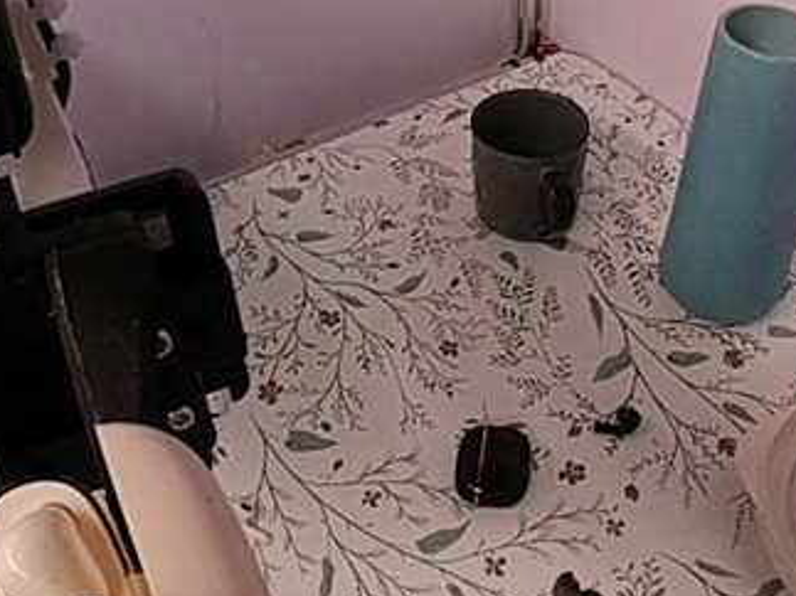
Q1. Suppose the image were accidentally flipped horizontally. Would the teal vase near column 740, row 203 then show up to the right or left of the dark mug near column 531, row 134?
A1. Left.

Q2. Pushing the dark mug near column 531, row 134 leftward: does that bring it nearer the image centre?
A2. Yes.

